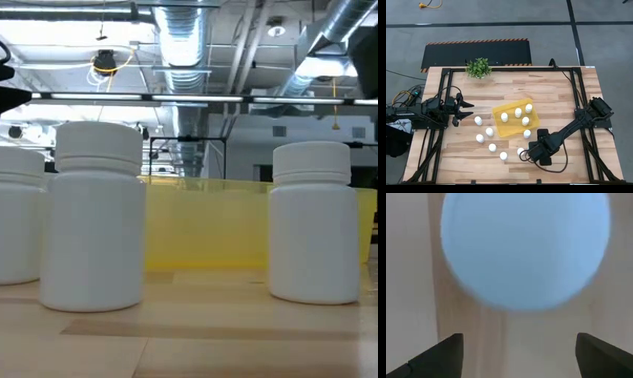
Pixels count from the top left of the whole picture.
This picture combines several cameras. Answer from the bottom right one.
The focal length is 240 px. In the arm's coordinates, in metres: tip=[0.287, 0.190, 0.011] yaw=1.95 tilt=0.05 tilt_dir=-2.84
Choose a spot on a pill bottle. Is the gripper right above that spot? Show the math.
Pill bottle: pixel (526, 237)
Spot straight below the gripper: (517, 321)
Offset right in the picture: about -0.005 m (measured in the arm's xy plane; from this camera angle, the point appears right of the landing spot)
Offset up in the picture: about 0.048 m
Picture right, in the arm's axes = (cos(yaw), sin(yaw)) = (cos(1.95), sin(1.95)) = (-0.370, 0.929)
Picture up, in the arm's axes = (-sin(yaw), cos(yaw)) = (-0.929, -0.370)
Move = offset right * picture right + offset up * picture up = -0.005 * (-0.370, 0.929) + 0.048 * (-0.929, -0.370) = (-0.043, -0.022) m
New position = tip + move = (0.287, 0.190) + (-0.043, -0.022) = (0.244, 0.168) m
Length of the move = sqrt((-0.043)^2 + (-0.022)^2) = 0.048 m
Lined up (within 0.02 m)? 0.048 >= 0.02, so no
